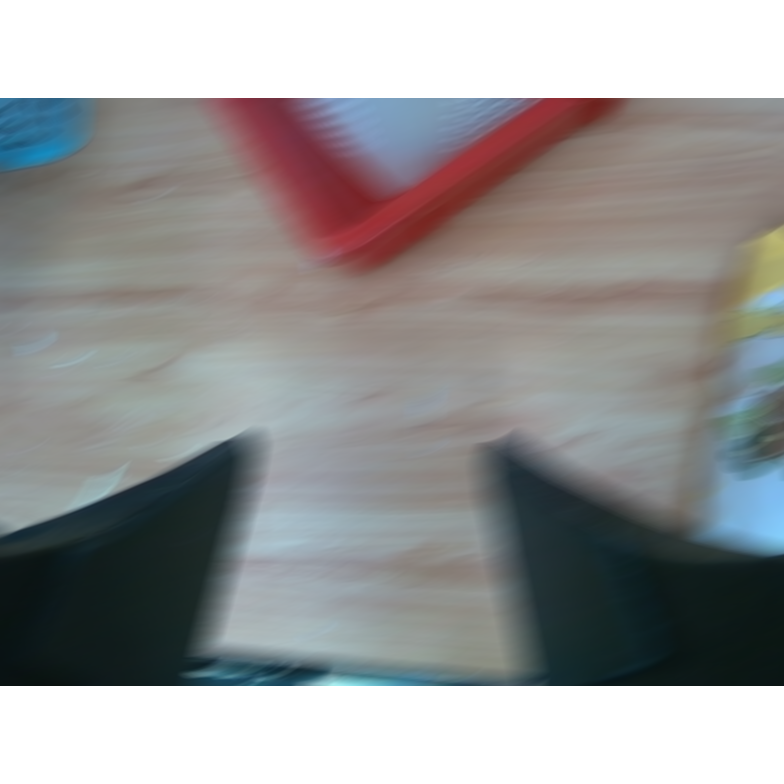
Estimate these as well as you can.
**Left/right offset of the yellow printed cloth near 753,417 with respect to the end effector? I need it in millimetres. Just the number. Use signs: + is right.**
+212

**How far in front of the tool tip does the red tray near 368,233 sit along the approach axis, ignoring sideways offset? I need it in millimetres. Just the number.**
167

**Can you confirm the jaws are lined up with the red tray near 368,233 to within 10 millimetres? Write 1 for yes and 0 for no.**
0

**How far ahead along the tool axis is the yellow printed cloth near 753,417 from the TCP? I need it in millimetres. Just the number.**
78

